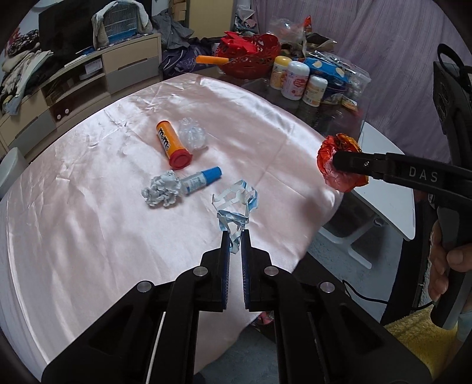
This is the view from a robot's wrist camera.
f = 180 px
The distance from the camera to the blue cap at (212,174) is 23 cm.
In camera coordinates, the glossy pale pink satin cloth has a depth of 19 cm.
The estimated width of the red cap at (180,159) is 3 cm.
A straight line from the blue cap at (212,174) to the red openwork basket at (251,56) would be 36 cm long.
